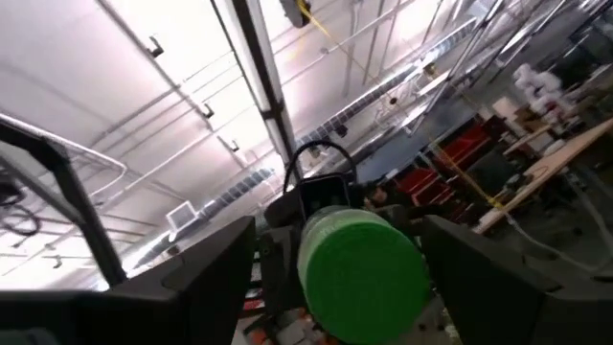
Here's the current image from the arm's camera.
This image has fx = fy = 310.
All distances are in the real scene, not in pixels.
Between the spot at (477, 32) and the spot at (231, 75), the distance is 12.2 feet.
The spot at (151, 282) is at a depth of 0.2 feet.
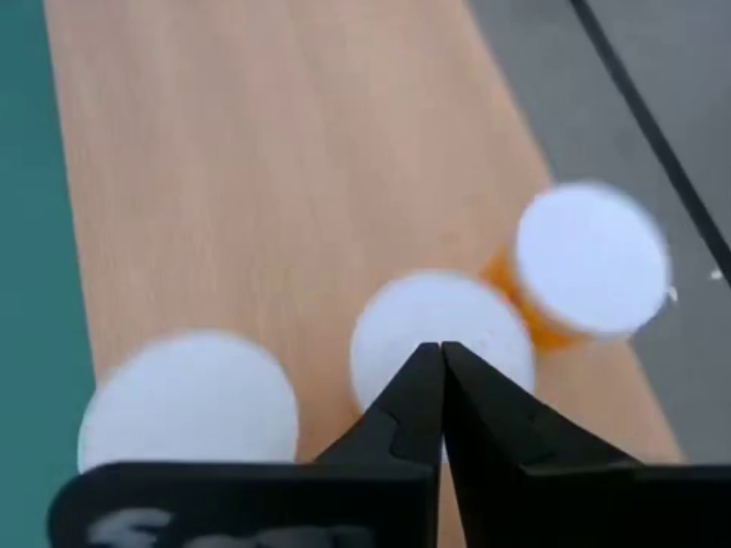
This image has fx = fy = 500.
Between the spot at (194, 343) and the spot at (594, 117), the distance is 5.6 feet.
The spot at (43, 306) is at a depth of 0.9 feet.
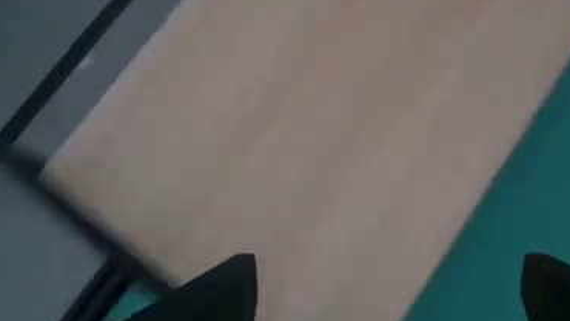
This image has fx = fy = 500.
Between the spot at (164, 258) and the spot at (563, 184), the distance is 0.9 feet.
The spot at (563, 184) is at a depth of 1.1 feet.
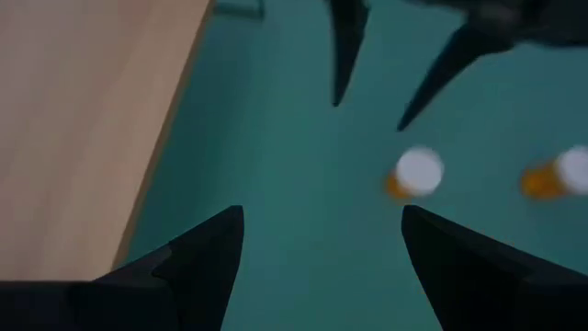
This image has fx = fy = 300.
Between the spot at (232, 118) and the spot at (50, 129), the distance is 0.7 feet.
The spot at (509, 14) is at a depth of 0.5 feet.
